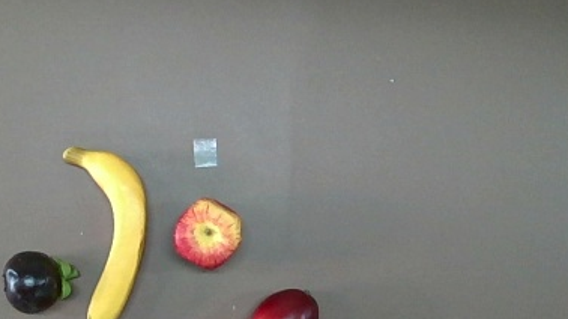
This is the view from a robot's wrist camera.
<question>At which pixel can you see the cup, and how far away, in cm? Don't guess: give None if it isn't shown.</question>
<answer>None</answer>
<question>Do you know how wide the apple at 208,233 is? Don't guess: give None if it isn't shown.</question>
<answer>about 6.3 cm</answer>
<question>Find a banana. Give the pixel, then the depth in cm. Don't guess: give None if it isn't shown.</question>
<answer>119,238, 59.5 cm</answer>
